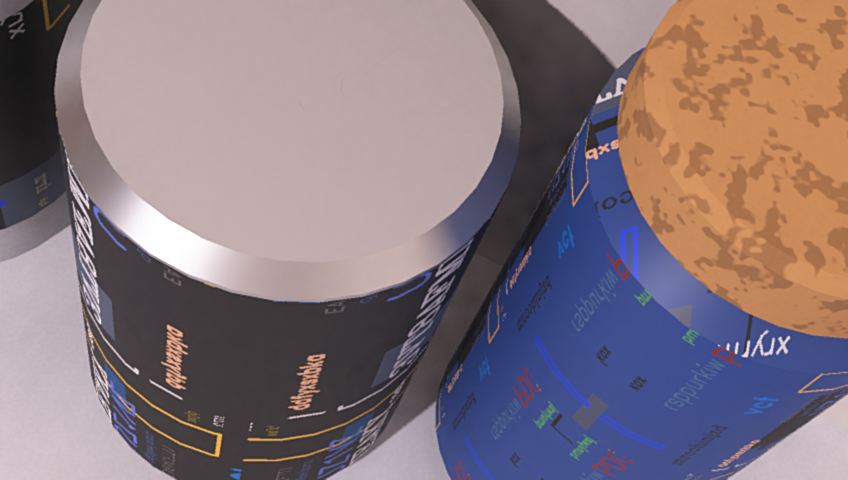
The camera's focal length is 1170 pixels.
What's the difference between how far the spot at (4, 209) is and how far the spot at (342, 131) is from the camera (inches)? Number only. 3.0
What's the difference between how far the spot at (103, 288) is and how far the spot at (815, 355) is from the camera (inches)? Number only. 1.2
Give me the depth of the can @ (274, 215). In inches, please. Number only. 6.7
Is the spot at (385, 275) less than 5 in out from the lens? No.
does the camera sit more than 4.7 in from the spot at (311, 249) Yes.
Work out how far the can @ (274, 215) is from the spot at (342, 131). In inches, please. Number only. 0.7
what depth is the spot at (429, 267) at
In inches, please. Number only. 6.9
How much distance lies between the spot at (429, 267) and the spot at (103, 288), point to point (inches)? Number only. 2.3
